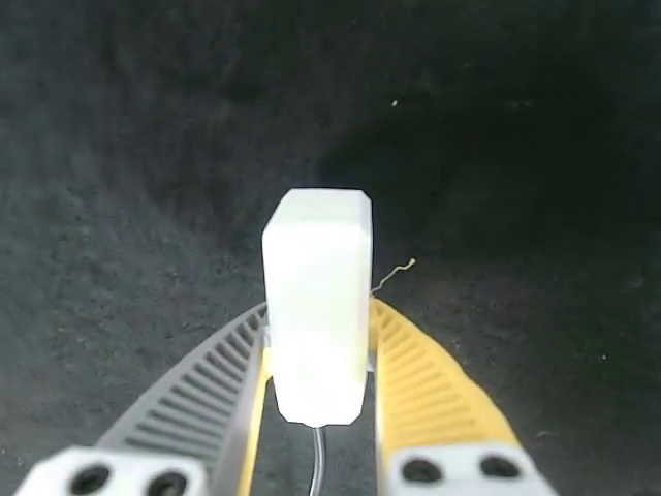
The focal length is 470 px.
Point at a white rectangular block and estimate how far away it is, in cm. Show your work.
Pixel: (317, 290)
Edge pixels: (266, 308), (368, 308)
Apparent size = 368 - 266 = 102 px
True size ≈ 2.2 cm
Distance = focal length · true size / apparent size = 470 · 2.2 / 102 = 10.1 cm
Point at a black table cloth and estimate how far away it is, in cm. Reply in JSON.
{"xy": [125, 155], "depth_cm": 13.1}
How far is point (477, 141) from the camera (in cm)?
12.5
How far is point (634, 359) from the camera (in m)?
0.149
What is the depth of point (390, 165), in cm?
12.8
